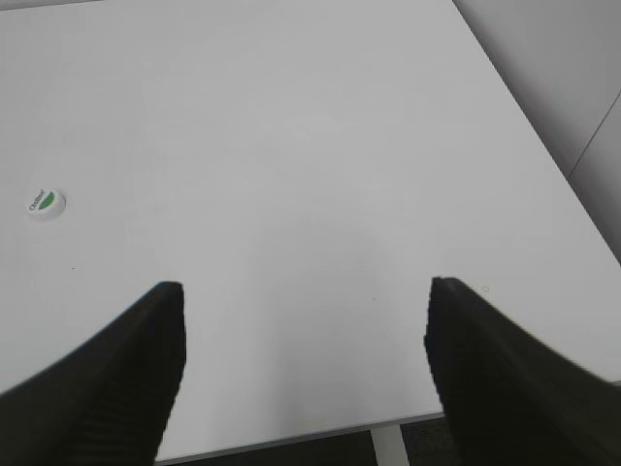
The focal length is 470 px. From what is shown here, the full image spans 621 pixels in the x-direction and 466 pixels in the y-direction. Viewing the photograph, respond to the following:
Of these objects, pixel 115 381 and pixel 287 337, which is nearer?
pixel 115 381

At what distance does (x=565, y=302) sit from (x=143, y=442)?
0.380 meters

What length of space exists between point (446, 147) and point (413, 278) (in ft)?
0.536

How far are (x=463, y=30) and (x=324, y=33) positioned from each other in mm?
179

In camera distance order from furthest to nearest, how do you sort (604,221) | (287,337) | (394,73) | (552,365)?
(394,73), (604,221), (287,337), (552,365)

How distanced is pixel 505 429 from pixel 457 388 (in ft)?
0.071

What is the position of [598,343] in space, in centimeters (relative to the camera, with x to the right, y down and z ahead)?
(22.0, 9.8, 36.9)

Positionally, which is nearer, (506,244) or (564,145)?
(506,244)

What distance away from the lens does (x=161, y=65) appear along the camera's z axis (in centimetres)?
56.0

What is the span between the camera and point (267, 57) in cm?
57.5

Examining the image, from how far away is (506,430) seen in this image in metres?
0.080

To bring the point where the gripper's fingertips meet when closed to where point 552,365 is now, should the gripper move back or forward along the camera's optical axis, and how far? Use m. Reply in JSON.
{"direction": "back", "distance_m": 0.041}

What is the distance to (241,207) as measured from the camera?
0.440 meters

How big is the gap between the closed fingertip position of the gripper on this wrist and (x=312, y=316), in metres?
0.262

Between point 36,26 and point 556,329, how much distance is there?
66.5 cm

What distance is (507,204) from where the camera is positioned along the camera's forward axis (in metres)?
0.449

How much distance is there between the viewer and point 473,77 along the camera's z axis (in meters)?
0.562

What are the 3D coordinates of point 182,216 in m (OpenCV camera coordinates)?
(-0.118, 0.001, 0.433)

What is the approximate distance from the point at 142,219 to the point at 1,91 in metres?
0.252

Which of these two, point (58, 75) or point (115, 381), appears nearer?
point (115, 381)

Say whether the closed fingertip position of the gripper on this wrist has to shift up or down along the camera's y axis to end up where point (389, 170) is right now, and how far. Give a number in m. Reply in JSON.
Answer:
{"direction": "up", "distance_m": 0.070}

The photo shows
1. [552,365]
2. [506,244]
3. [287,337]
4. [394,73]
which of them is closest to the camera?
[552,365]

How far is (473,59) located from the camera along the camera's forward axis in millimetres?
581

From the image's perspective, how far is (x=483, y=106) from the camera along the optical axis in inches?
20.94

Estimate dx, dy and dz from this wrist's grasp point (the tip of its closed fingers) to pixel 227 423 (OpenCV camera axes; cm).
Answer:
(-5.7, 11.8, 20.8)

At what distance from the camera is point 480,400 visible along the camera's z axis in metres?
0.091

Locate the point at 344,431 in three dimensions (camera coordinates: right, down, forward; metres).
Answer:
(0.022, 0.151, 0.334)
